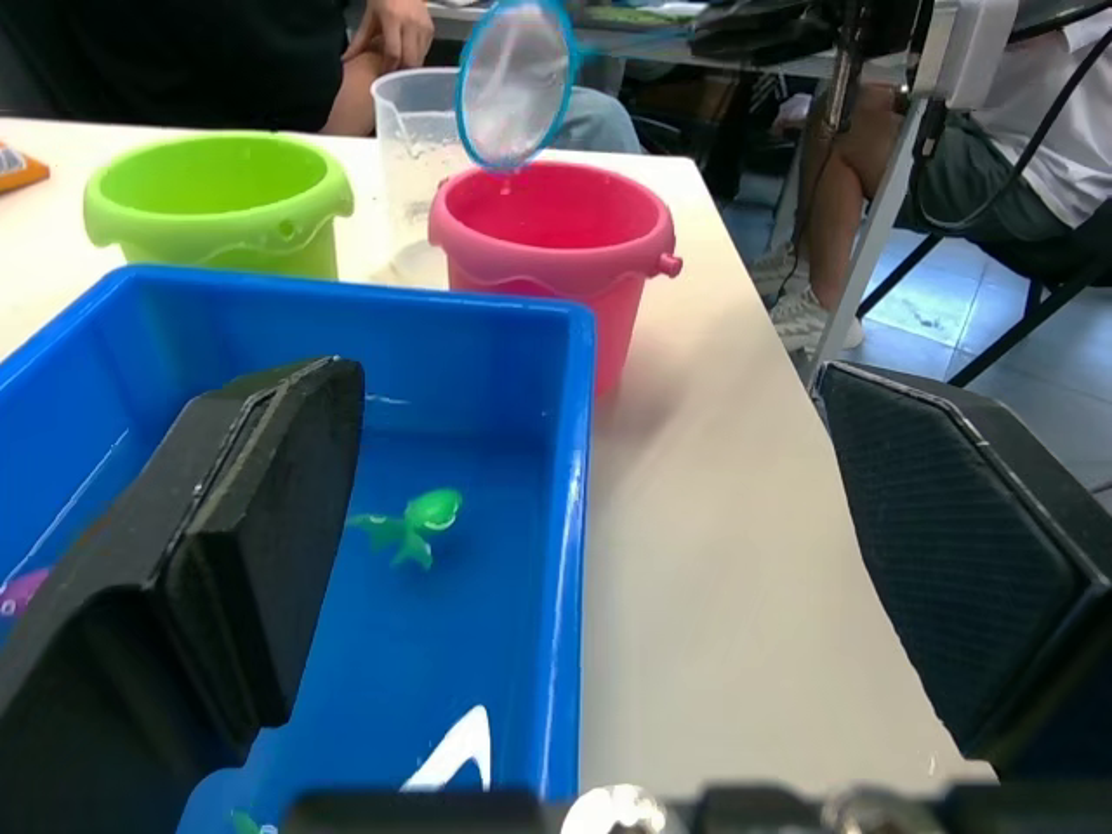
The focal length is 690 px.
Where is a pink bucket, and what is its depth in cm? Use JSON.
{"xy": [558, 230], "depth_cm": 39.0}
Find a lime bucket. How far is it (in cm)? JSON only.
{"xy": [264, 183], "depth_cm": 39.0}
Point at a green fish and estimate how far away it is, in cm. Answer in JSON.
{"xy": [430, 513], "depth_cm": 25.5}
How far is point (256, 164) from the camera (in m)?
0.387
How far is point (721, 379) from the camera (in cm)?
39.6
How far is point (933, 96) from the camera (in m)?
0.299
